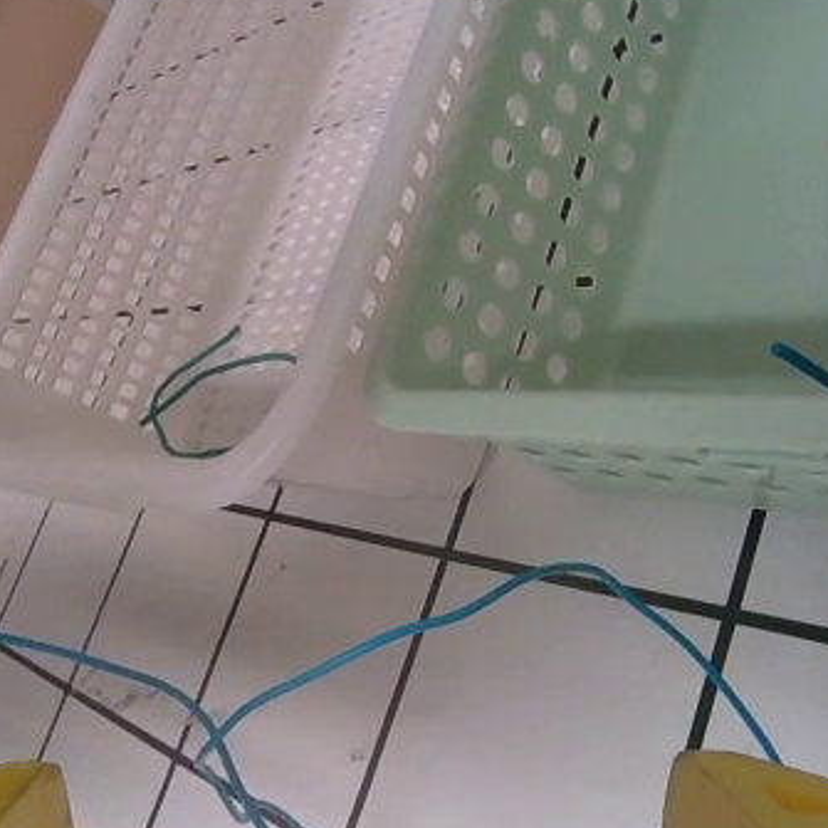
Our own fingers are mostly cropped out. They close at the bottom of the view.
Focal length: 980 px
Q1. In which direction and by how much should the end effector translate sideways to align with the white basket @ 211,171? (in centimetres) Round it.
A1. left by 7

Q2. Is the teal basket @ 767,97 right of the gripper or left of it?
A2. right

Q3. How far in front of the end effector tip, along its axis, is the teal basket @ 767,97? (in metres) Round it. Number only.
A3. 0.25

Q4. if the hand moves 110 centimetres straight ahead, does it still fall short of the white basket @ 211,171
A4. No.

